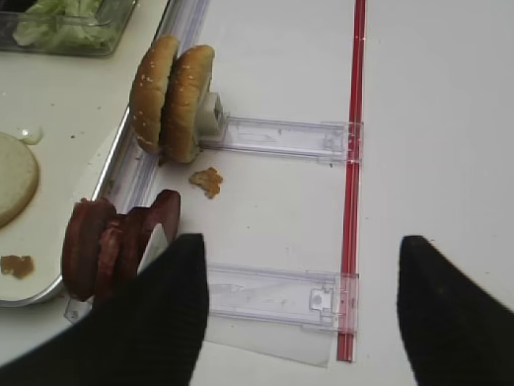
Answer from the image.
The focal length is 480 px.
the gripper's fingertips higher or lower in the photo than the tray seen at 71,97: Lower.
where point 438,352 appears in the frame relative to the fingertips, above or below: Below.
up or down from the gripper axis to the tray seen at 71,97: Down.
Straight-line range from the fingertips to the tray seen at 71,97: 372 mm.
